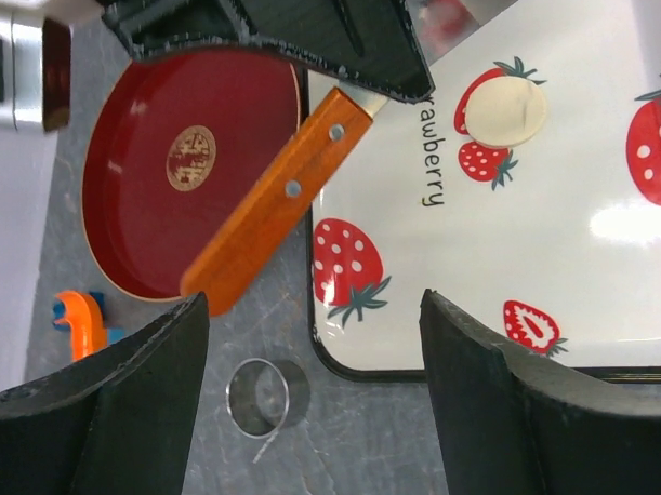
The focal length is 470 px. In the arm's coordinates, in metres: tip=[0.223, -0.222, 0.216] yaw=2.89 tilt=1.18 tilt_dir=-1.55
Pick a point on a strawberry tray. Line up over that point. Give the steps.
Strawberry tray: at (565, 231)
Spot straight below the gripper: (483, 329)
Error right in the image ≈ 0.056 m
Error up in the image ≈ 0.059 m
Image right, in the arm's axes = (cos(yaw), sin(yaw)) = (cos(2.89), sin(2.89)) = (-0.969, 0.249)
Image up, in the arm's axes = (-sin(yaw), cos(yaw)) = (-0.249, -0.969)
Move = error right * image right + error up * image up = 0.056 * (-0.969, 0.249) + 0.059 * (-0.249, -0.969) = (-0.069, -0.043) m
Target = tip + move = (0.223, -0.222) + (-0.069, -0.043) = (0.154, -0.265) m
Distance to move = sqrt((-0.069)^2 + (-0.043)^2) = 0.081 m
Lined up already (within 0.02 m)? 0.081 >= 0.02, so no
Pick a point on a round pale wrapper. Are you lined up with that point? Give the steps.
Round pale wrapper: at (507, 104)
Spot straight below the gripper: (483, 329)
Error right in the image ≈ 0.031 m
Error up in the image ≈ 0.156 m
Image right, in the arm's axes = (cos(yaw), sin(yaw)) = (cos(2.89), sin(2.89)) = (-0.969, 0.249)
Image up, in the arm's axes = (-sin(yaw), cos(yaw)) = (-0.249, -0.969)
Move = error right * image right + error up * image up = 0.031 * (-0.969, 0.249) + 0.156 * (-0.249, -0.969) = (-0.069, -0.143) m
Target = tip + move = (0.223, -0.222) + (-0.069, -0.143) = (0.154, -0.365) m
Distance to move = sqrt((-0.069)^2 + (-0.143)^2) = 0.159 m
Lined up (within 0.02 m)? 0.159 >= 0.02, so no
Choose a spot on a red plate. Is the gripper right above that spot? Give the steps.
Red plate: at (198, 120)
Spot straight below the gripper: (483, 329)
Error right in the image ≈ -0.270 m
Error up in the image ≈ 0.225 m
Image right, in the arm's axes = (cos(yaw), sin(yaw)) = (cos(2.89), sin(2.89)) = (-0.969, 0.249)
Image up, in the arm's axes = (-sin(yaw), cos(yaw)) = (-0.249, -0.969)
Move = error right * image right + error up * image up = -0.270 * (-0.969, 0.249) + 0.225 * (-0.249, -0.969) = (0.206, -0.285) m
Target = tip + move = (0.223, -0.222) + (0.206, -0.285) = (0.429, -0.507) m
Distance to move = sqrt(0.206^2 + (-0.285)^2) = 0.352 m
Lined up (within 0.02 m)? 0.352 >= 0.02, so no
